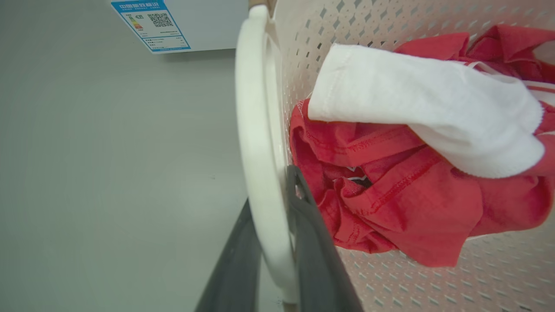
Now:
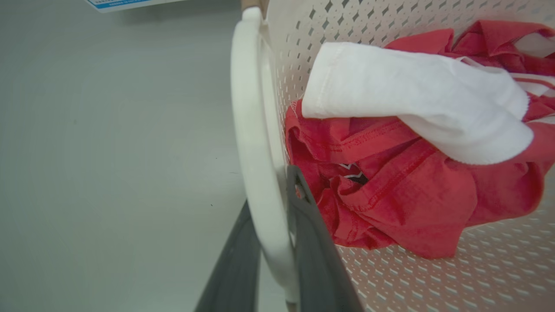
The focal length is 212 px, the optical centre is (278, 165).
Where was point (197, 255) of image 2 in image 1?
[200, 206]
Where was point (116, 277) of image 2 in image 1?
[137, 225]
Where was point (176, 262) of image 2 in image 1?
[184, 212]
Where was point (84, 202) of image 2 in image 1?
[117, 171]
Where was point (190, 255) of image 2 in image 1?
[195, 206]
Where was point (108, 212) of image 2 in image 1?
[135, 178]
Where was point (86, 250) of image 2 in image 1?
[115, 206]
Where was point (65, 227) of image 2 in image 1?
[100, 190]
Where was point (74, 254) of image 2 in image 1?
[105, 209]
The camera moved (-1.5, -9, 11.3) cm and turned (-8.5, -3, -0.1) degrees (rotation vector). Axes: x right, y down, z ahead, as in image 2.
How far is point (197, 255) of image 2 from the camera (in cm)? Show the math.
Match in image 1: (200, 206)
Lens distortion: small
Without the rotation = (200, 206) rotated by (8.5, 3, 0.1) degrees = (214, 173)
Shift in y = 173 - 255 = -82 px
Pixels from centre = 173 - 165 = 8 px
Depth = (focal length * move down - pixels from centre * move ahead) / shift = (212 * (-9) - 8 * 11.3) / (-82) = (-1908 - 90.4) / (-82) = -1998.4 / (-82) = 24.4 cm
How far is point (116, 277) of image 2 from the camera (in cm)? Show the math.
Match in image 1: (137, 225)
Lens distortion: too large to triangulate
Depth by eye ~ 24.7 cm
